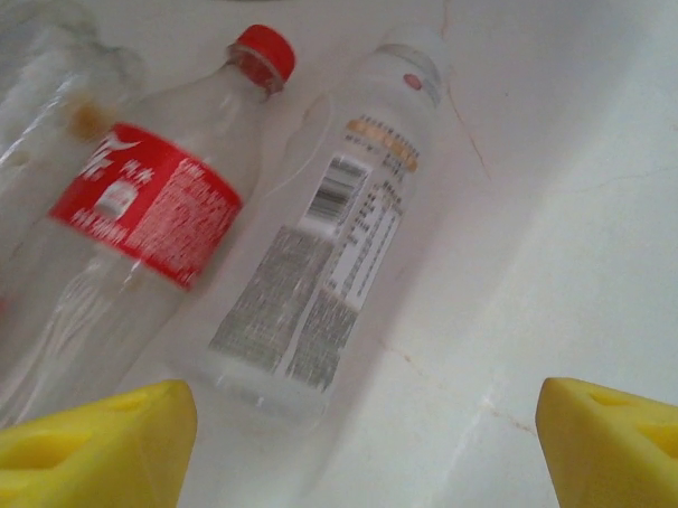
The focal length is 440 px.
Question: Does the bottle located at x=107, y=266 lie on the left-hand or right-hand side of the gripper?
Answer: left

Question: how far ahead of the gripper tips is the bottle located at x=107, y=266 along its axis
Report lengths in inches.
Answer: about 2.6 in

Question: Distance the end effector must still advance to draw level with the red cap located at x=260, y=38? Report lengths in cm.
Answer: about 15.8 cm

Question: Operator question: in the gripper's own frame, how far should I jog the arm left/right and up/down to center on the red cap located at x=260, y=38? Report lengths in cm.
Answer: 4.9 cm to the left, then 6.8 cm up

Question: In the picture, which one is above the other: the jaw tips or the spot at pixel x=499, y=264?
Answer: the spot at pixel x=499, y=264

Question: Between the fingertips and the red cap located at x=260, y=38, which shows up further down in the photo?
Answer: the fingertips

